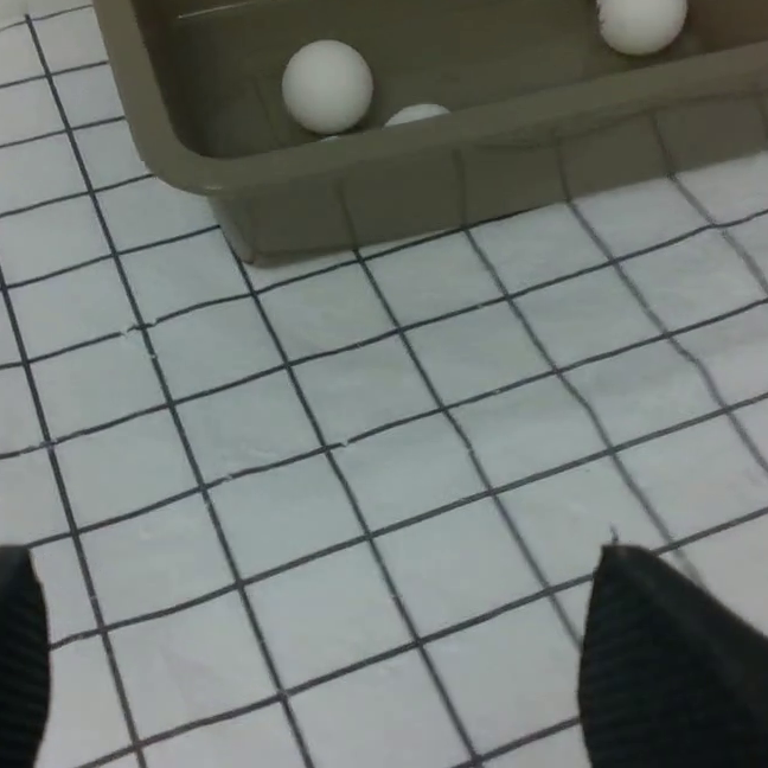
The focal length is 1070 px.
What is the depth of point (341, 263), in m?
0.444
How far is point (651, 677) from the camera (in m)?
0.100
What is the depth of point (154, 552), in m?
0.373
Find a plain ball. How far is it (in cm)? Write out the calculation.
Location: (328, 78)
Opposite edges: (281, 87), (372, 87)
Span in pixels = 372 - 281 = 91 px
Actual span ≈ 4.0 cm
Depth = focal length × actual span / span in pixels = 1070 × 4.0 / 91 = 47.0 cm
